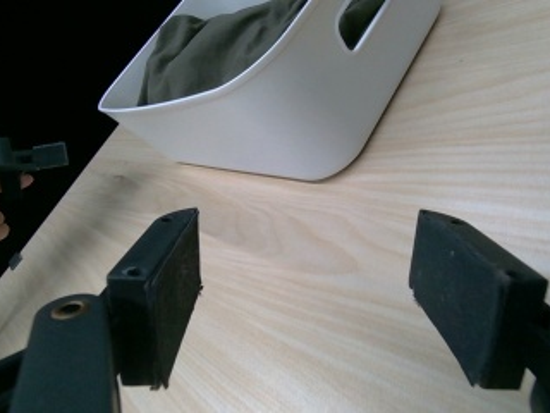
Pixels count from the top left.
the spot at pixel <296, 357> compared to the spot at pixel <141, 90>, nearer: The spot at pixel <296, 357>
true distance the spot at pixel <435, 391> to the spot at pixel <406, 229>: 8 centimetres
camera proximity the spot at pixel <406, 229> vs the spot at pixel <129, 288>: The spot at pixel <129, 288>
